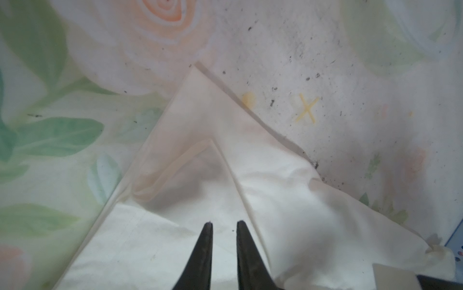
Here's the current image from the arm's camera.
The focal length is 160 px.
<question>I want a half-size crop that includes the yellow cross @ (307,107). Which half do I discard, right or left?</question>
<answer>left</answer>
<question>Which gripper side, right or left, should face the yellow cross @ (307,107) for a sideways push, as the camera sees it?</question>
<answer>right</answer>
